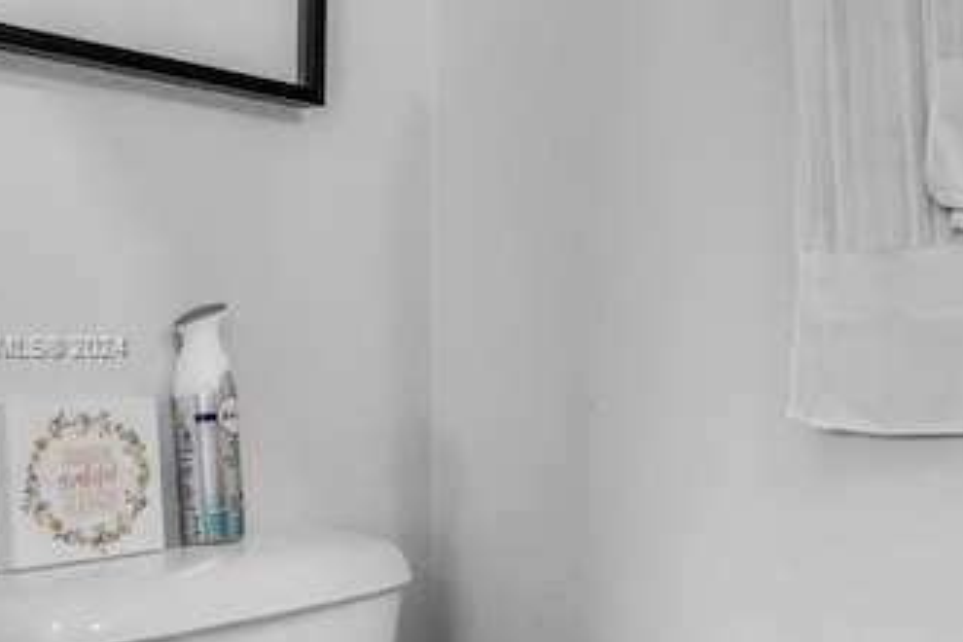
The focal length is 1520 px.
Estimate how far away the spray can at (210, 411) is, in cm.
133.0
